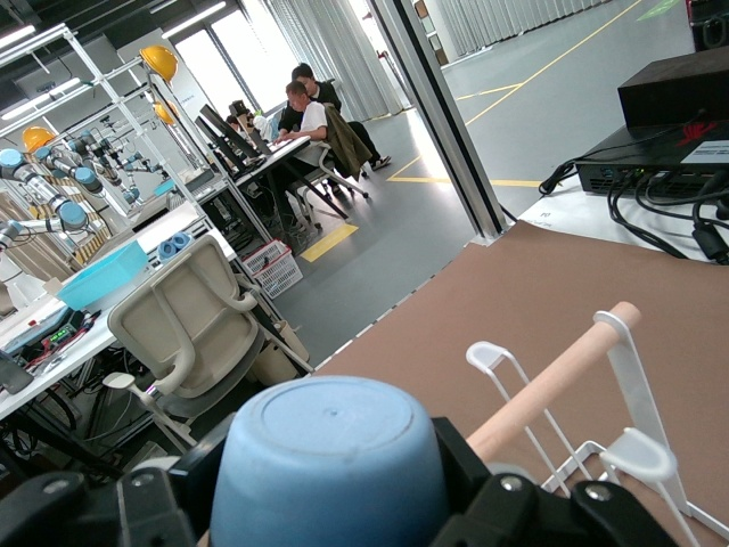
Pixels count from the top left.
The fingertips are 22 centimeters off the work surface.
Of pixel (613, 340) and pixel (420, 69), pixel (613, 340) is lower.
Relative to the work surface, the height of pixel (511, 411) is 17 centimeters.
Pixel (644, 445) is 15 centimeters above the work surface.
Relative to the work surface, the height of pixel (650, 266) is 0 centimeters.
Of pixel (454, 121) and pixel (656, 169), pixel (656, 169) is lower.
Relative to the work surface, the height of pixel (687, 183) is 2 centimeters.
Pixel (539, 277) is 0 centimeters above the work surface.
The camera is 33 centimeters above the work surface.
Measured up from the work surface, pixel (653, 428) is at 9 centimeters.
